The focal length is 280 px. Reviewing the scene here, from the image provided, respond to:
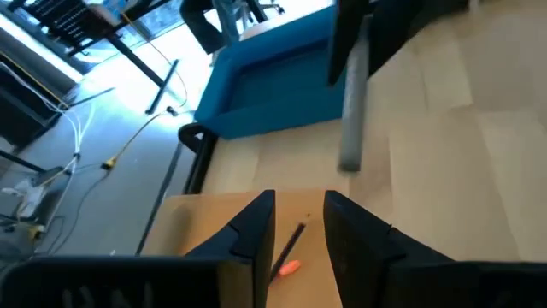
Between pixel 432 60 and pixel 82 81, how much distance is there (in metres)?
4.822

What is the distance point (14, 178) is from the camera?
2852 millimetres

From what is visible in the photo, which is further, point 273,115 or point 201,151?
point 201,151

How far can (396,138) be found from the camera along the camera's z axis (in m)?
0.334

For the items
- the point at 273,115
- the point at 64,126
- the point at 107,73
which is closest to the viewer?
the point at 273,115

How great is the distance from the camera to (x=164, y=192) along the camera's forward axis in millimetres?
1893

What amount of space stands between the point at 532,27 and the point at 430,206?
25.7 centimetres

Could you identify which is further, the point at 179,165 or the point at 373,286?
the point at 179,165

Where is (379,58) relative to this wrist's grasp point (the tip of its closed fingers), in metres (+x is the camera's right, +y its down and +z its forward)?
(0.037, -0.063, 0.015)

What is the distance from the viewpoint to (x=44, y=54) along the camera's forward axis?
3611mm

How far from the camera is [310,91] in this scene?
0.358 metres

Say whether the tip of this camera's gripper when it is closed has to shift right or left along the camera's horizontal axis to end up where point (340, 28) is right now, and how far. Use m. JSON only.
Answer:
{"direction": "right", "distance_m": 0.017}

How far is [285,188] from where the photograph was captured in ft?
1.224

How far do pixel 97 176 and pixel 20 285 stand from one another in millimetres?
2926

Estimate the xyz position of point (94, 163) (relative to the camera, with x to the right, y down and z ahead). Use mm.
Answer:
(-1754, 65, 2652)

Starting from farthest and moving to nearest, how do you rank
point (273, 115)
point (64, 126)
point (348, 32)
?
point (64, 126)
point (273, 115)
point (348, 32)

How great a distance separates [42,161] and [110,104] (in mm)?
1029

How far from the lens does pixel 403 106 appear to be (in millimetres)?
353

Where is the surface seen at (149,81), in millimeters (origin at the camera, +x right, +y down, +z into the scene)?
(-1423, -852, 3112)

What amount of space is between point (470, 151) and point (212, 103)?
15.14 inches

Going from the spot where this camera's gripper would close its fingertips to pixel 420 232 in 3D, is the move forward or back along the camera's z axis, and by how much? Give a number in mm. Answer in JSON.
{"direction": "forward", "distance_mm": 158}

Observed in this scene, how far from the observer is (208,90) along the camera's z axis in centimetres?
49.1

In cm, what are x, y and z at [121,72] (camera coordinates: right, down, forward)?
(-206.6, -113.6, 368.1)

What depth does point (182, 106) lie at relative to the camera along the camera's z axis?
2458mm

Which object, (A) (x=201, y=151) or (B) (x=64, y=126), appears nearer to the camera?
(A) (x=201, y=151)

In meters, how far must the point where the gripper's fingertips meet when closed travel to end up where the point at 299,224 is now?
0.218

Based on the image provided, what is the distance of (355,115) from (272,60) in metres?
0.465
